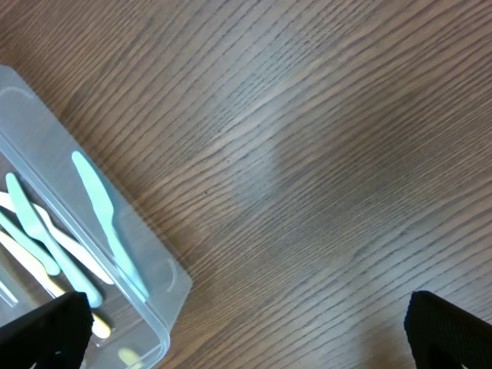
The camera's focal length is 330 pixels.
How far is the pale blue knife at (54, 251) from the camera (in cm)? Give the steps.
Physical span ≈ 16.3 cm
Opposite edges: (7, 186), (94, 306)
Span in pixels = √((94 - 7)² + (306 - 186)²) = 148 px
Depth = focal length × physical span / span in pixels = 330 × 16.3 / 148 = 36.3 cm
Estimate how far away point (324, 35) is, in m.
0.28
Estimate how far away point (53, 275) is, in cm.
37.5
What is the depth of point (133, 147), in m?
0.33
